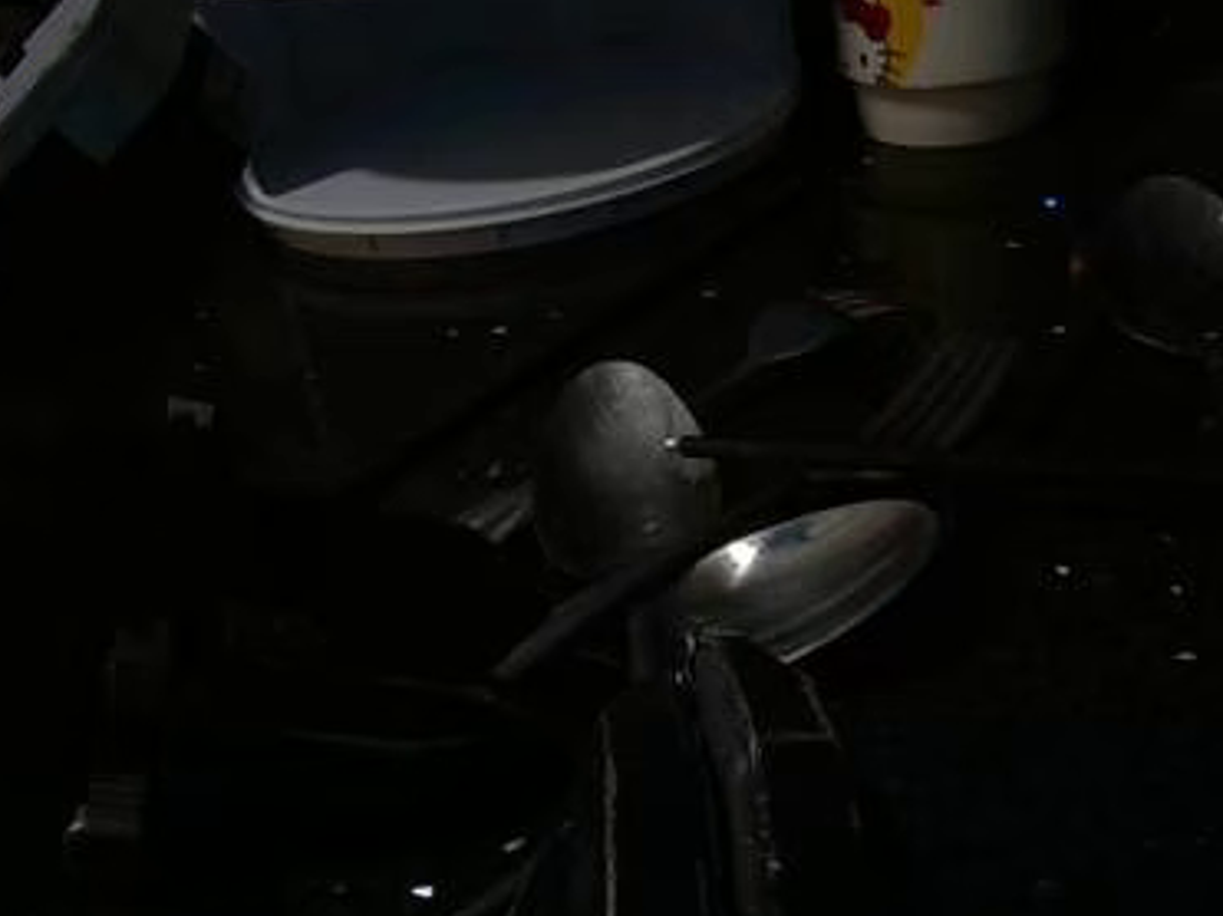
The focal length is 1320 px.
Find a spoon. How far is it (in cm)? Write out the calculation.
Location: (805, 571)
Edge pixels: (784, 522), (846, 635)
Apparent size = √((846 − 784)² + (635 − 522)²) = 129 px
Physical size ≈ 2.4 cm
Distance = focal length × physical size ÷ apparent size = 1320 × 2.4 ÷ 129 = 24.6 cm
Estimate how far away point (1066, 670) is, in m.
0.239
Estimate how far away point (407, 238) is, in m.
0.469
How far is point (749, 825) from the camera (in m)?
0.079
